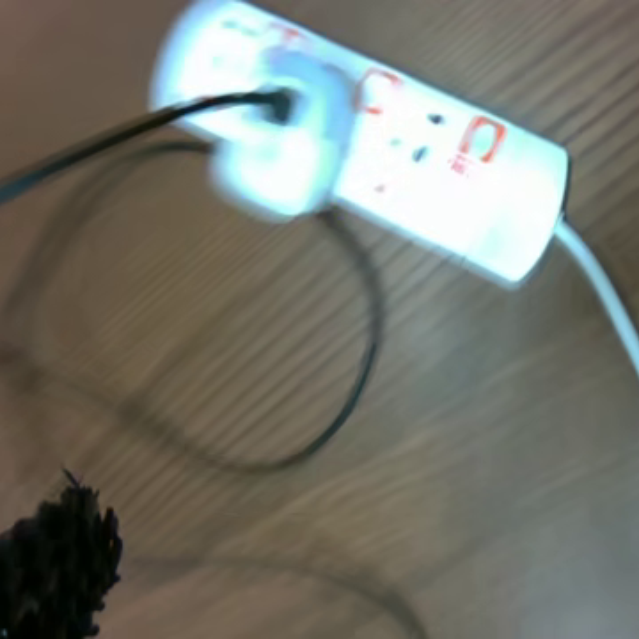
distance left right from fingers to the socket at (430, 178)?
right: 10mm

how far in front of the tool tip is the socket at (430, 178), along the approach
about 202mm

